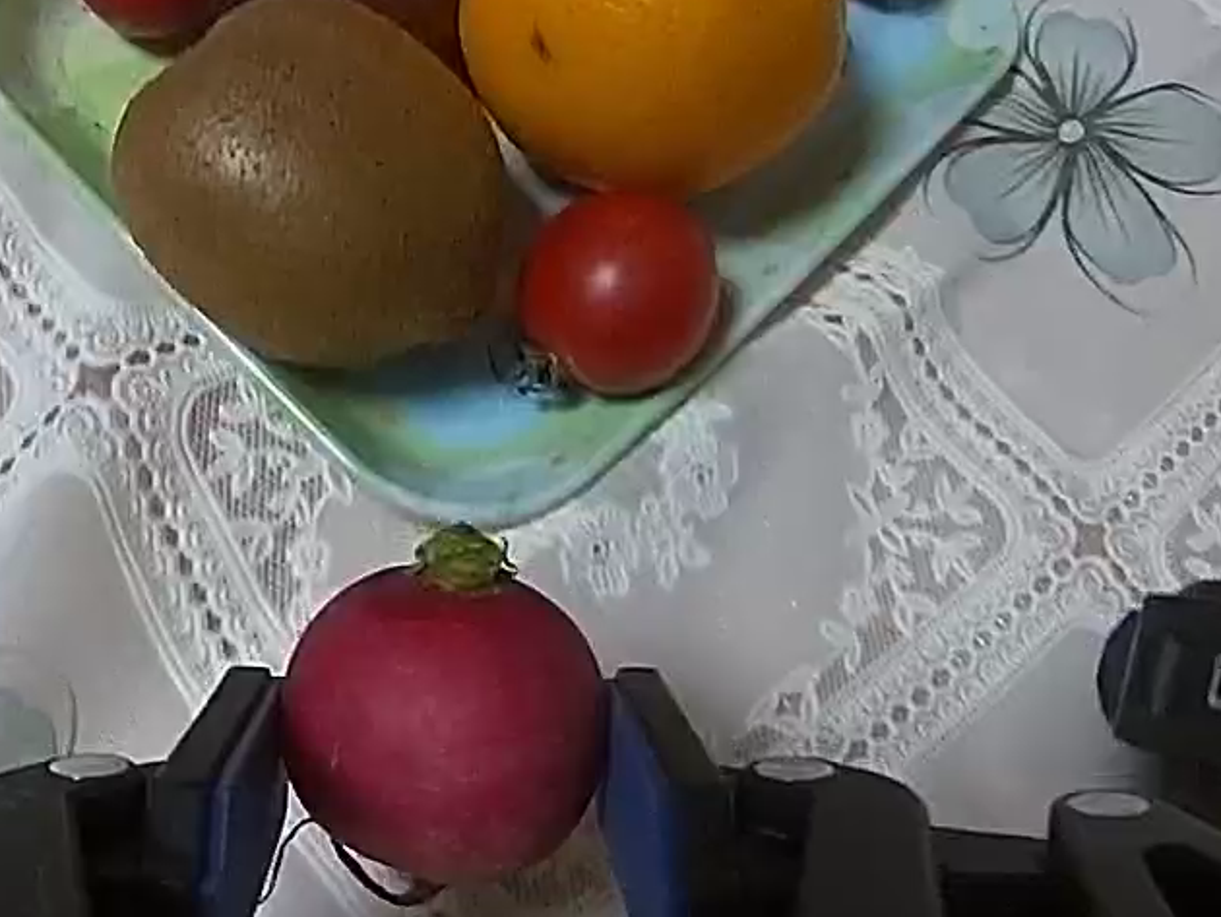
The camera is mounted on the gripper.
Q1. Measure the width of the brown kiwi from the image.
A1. 0.061m.

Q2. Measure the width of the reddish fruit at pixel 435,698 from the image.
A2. 0.033m.

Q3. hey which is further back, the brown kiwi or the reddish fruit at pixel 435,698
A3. The brown kiwi.

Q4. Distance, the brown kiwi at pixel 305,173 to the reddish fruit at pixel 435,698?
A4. 0.100m.

